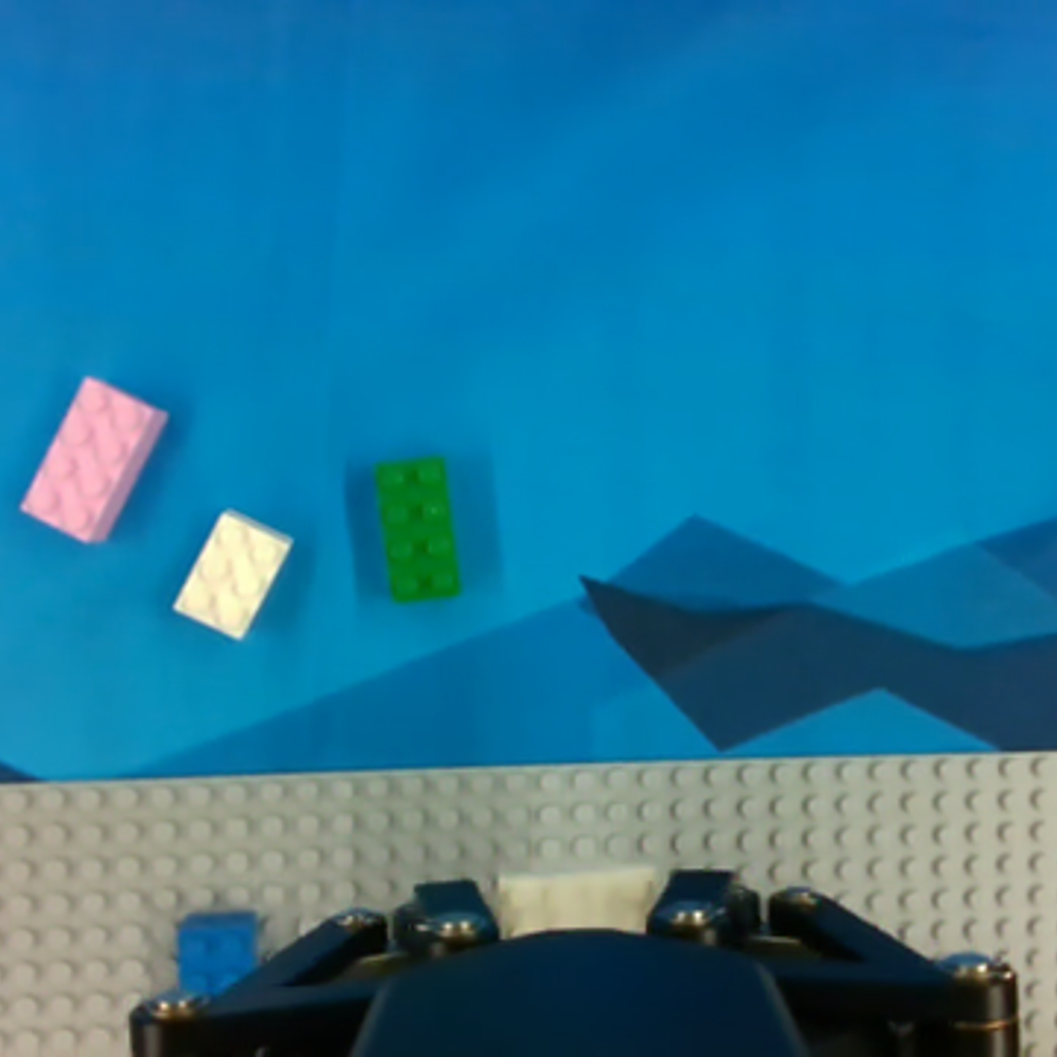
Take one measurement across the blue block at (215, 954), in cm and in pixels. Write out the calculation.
Real span: about 1.7 cm
Edge pixels: (177, 954), (256, 954)
Apparent span = 256 - 177 = 79 px
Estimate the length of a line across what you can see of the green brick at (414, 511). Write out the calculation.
Real span: about 3.0 cm
Edge pixels: (408, 463), (427, 597)
Apparent span = sqrt((427 - 408)^2 + (597 - 463)^2) = 135 px
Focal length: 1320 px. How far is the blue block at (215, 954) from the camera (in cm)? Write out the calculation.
Distance from the camera = focal length * real span / apparent span = 1320 * 1.7 / 79 = 28.4 cm
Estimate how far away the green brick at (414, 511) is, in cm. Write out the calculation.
Distance from the camera = focal length * real span / apparent span = 1320 * 3.0 / 135 = 29.3 cm
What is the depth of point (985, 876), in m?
0.324
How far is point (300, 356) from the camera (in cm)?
29.9
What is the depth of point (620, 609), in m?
0.310
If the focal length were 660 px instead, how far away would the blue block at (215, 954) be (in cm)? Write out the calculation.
Distance from the camera = focal length * real span / apparent span = 660 * 1.7 / 79 = 14.2 cm
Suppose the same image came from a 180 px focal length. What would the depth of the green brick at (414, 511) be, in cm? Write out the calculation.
Distance from the camera = focal length * real span / apparent span = 180 * 3.0 / 135 = 4.0 cm
